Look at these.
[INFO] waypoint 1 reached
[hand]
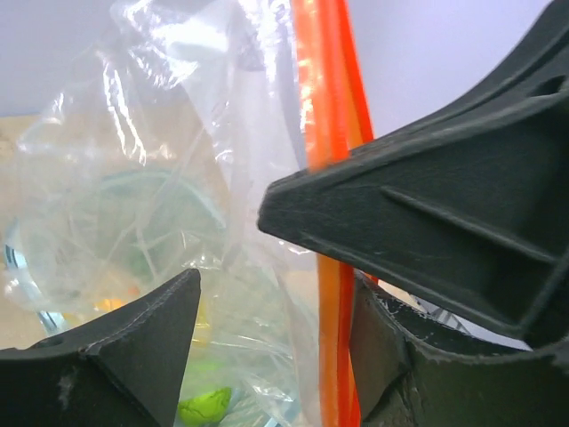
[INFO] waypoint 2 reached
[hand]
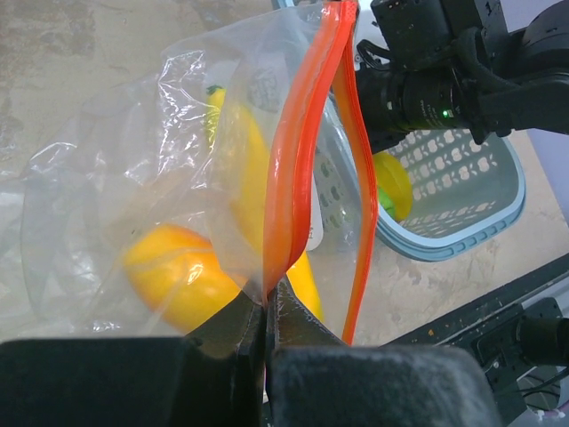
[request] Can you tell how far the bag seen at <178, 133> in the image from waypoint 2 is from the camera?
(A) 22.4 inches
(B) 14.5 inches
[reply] B
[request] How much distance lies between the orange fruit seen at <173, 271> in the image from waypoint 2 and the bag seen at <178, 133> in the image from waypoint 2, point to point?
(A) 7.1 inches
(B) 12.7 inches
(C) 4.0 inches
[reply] A
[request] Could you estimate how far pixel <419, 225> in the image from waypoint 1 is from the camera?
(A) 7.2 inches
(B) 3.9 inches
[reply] B
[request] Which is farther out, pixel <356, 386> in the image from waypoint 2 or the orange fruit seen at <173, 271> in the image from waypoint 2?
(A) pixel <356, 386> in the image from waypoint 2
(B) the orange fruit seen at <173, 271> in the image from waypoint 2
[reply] B
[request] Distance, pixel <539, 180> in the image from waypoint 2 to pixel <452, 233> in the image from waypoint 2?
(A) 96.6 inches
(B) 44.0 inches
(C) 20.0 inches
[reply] C
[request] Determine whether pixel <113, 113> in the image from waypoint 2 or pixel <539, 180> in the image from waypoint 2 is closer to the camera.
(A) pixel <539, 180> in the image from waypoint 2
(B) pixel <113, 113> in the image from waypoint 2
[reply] B
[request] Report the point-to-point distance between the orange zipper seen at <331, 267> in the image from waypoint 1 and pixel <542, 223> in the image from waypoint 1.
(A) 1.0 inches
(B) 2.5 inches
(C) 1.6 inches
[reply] B
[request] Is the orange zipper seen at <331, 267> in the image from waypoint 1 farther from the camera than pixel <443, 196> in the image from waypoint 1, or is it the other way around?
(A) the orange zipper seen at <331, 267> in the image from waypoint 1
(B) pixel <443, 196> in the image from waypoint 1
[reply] A
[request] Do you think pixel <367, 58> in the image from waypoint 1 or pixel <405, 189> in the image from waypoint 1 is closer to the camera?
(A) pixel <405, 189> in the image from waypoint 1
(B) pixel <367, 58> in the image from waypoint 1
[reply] A
